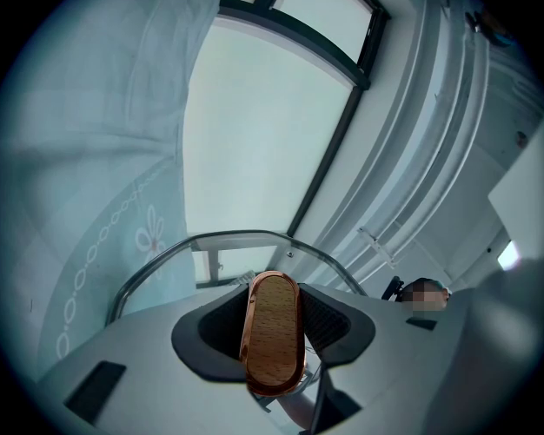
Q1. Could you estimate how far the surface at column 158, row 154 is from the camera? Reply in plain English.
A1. The depth is 8.1 in.

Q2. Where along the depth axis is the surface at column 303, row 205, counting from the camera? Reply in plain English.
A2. Approximately 52.3 in.

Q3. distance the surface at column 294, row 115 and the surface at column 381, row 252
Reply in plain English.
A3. Close to 48.8 in.

